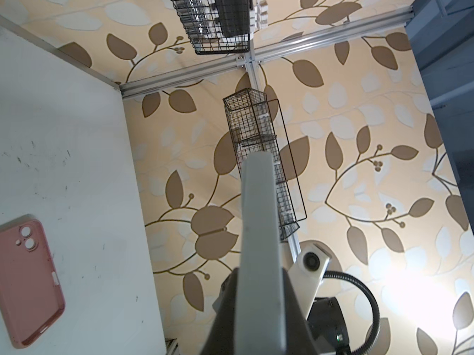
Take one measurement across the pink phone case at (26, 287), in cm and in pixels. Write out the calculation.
Actual size: about 15.4 cm
Edges: (7, 226), (41, 333)
Size in the image = sqrt((41 - 7)^2 + (333 - 226)^2) = 112 px
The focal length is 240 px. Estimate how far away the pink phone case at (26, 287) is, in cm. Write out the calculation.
Depth = focal length * actual size / size in the image = 240 * 15.4 / 112 = 33.0 cm
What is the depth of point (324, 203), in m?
0.729
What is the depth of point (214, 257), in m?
0.730
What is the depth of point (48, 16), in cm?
44.7
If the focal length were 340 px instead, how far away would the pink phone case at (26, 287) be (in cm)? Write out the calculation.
Depth = focal length * actual size / size in the image = 340 * 15.4 / 112 = 46.8 cm
